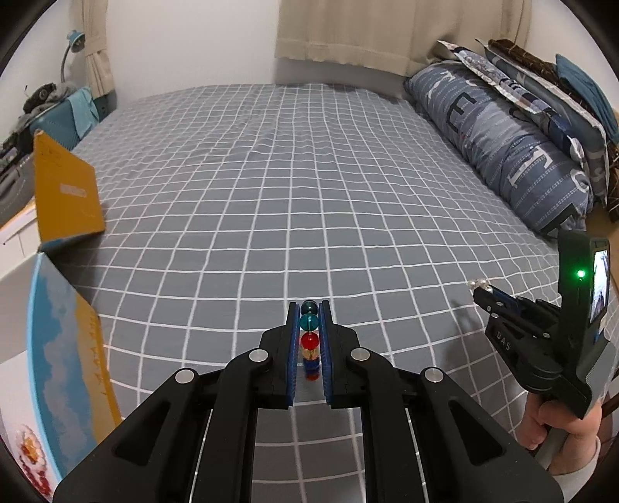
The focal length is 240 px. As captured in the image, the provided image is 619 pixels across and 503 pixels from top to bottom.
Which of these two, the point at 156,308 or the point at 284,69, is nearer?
the point at 156,308

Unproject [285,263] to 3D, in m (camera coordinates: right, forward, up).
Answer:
(-0.027, 0.284, -0.011)

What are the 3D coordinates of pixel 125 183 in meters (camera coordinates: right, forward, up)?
(-0.404, 0.395, 0.156)

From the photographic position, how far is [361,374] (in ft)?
0.215

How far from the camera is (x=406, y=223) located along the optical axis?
36.2 cm

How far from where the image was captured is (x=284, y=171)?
44.3 centimetres

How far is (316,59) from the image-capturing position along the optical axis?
0.697 metres

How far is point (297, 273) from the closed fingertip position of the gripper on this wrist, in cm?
14.7

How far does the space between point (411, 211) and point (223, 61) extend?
3.233ft

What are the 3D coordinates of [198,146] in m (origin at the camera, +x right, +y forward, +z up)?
(-0.279, 0.516, 0.275)

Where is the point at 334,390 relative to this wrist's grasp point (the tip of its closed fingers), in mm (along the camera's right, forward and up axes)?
(8, -70, -5)

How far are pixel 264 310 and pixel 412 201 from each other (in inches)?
13.43

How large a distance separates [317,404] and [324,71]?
1.114 metres

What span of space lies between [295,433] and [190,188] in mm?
406

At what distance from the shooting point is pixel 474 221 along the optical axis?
39.1 cm

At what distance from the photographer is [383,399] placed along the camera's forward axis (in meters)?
0.052

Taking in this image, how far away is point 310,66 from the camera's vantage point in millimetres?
782

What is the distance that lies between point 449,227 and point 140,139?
34.14 inches

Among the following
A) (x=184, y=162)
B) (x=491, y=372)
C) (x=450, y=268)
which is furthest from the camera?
(x=184, y=162)

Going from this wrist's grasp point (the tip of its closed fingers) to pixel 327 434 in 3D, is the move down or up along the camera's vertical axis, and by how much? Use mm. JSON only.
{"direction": "down", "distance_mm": 120}

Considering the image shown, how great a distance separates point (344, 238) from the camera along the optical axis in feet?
1.063

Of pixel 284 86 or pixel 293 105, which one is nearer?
pixel 293 105

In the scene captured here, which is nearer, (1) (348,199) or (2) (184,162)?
(1) (348,199)

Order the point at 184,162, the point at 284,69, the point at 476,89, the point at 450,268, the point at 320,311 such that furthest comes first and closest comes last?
1. the point at 284,69
2. the point at 476,89
3. the point at 184,162
4. the point at 450,268
5. the point at 320,311

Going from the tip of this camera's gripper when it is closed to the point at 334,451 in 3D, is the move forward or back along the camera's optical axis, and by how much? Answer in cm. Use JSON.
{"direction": "forward", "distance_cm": 2.0}

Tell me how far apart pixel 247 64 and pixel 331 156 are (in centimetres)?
70.1

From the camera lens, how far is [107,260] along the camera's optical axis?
250 mm
